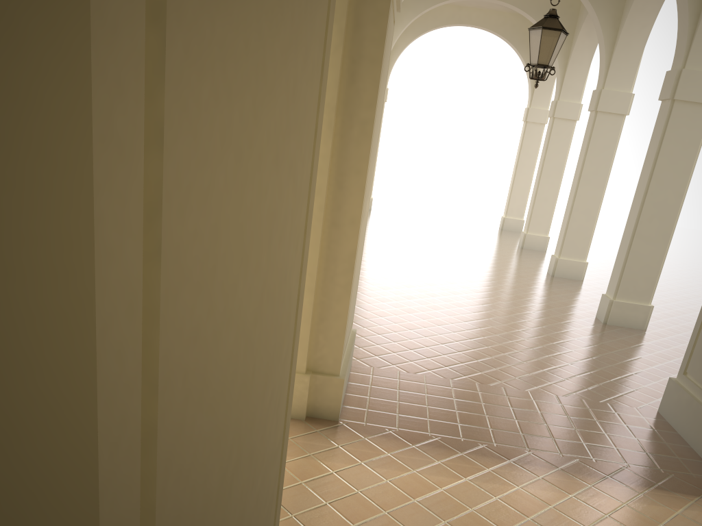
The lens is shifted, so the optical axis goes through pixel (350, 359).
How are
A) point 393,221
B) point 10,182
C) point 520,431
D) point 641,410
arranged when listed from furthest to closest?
point 393,221, point 641,410, point 520,431, point 10,182

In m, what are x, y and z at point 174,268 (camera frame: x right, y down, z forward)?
(-0.21, -0.11, 0.70)

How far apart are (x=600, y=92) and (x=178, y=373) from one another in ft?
46.1

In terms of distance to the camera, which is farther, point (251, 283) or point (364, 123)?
point (364, 123)

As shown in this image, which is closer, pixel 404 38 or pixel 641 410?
pixel 641 410

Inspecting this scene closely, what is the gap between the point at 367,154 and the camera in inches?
186

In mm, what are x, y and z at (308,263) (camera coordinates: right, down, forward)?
(-348, -789, 4961)

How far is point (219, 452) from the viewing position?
3.54 feet

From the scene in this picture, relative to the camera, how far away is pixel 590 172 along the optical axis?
42.8 feet

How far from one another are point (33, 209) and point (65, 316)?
93mm

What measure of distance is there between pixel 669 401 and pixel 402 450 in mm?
3365

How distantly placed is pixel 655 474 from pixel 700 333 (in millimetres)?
1819

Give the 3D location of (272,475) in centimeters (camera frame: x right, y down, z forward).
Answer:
(-24, 36, 186)

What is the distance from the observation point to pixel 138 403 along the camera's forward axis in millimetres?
654

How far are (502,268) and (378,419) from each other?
935 centimetres

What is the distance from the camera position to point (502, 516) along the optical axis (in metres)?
4.40

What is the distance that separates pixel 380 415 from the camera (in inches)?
225

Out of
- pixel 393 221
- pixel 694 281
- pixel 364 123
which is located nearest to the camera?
pixel 364 123

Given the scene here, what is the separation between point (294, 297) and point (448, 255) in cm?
1327

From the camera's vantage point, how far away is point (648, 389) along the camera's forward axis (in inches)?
292

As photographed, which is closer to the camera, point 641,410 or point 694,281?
point 641,410

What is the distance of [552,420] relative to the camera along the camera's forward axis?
6141mm

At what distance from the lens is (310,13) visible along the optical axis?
1313 mm
